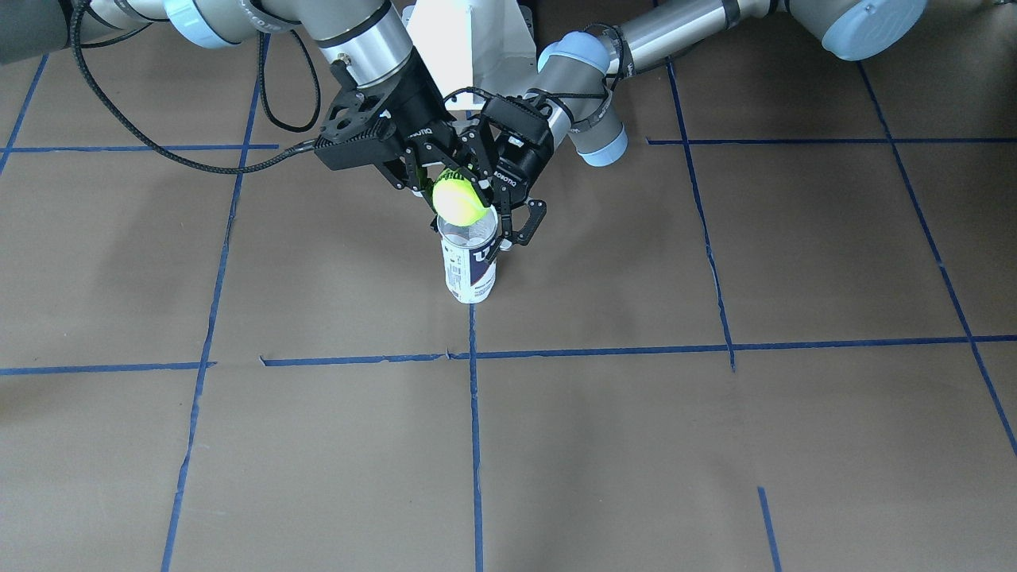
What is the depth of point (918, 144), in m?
1.051
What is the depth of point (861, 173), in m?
1.015
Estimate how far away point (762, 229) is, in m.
0.958
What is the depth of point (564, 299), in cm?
88.0
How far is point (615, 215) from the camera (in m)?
0.954
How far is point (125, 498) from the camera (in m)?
0.731
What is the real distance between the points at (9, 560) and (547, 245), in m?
0.846
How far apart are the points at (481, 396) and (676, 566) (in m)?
0.347
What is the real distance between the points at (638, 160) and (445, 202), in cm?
51.5
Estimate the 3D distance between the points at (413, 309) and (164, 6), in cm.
49.6
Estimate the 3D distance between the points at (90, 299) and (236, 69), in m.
0.490
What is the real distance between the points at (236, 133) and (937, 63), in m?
1.396
